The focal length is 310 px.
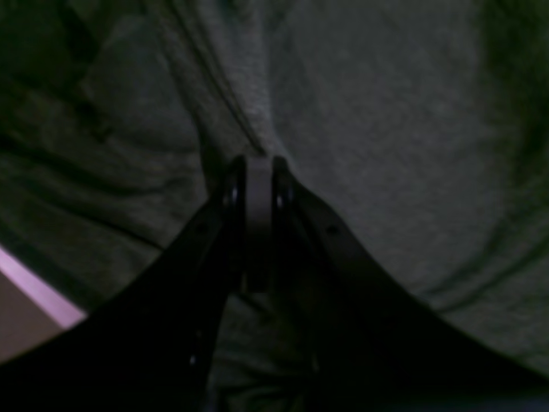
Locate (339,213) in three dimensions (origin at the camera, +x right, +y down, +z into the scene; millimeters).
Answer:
(39, 5, 188)

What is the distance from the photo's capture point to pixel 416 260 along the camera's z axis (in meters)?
0.182

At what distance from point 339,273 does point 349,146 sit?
0.130m

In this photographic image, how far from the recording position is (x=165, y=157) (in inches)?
8.25

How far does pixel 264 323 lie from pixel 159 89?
6.53 inches

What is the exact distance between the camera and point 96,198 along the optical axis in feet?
0.733

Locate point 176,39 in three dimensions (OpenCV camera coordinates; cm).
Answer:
(-6.2, -10.5, 19.6)

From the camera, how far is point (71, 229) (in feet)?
0.756

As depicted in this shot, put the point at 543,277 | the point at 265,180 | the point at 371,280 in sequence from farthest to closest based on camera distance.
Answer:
the point at 543,277 > the point at 265,180 > the point at 371,280

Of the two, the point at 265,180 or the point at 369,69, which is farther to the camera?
the point at 369,69

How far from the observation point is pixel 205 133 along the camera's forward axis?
20.0 cm

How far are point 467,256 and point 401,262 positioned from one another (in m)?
0.035

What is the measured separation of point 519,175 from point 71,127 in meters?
0.286

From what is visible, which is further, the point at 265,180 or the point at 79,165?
the point at 79,165

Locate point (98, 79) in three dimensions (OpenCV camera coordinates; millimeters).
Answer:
(-124, -89, 217)

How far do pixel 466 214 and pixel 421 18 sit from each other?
0.108 metres

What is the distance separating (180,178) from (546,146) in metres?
0.208

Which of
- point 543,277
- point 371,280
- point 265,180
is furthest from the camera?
point 543,277

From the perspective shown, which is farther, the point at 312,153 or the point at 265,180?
the point at 312,153

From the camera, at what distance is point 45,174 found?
0.232 meters

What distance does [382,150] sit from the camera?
0.591 feet

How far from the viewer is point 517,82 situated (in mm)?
163

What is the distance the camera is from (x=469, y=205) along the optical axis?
0.174 m
